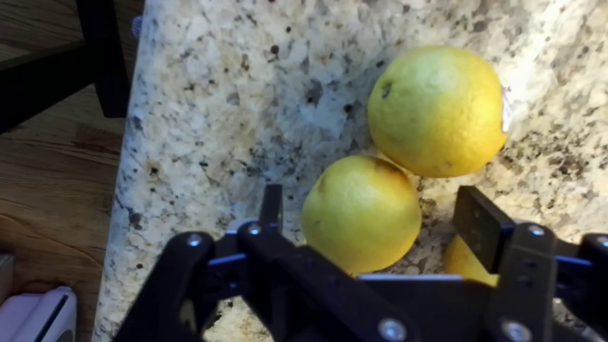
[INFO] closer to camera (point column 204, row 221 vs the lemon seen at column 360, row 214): The lemon seen at column 360, row 214
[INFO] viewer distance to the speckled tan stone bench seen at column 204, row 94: 172 mm
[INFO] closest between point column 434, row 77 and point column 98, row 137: Point column 434, row 77
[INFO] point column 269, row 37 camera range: 164 mm
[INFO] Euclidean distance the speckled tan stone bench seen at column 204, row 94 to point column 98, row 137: 1099 mm
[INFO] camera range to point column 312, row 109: 182 mm
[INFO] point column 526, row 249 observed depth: 101 mm
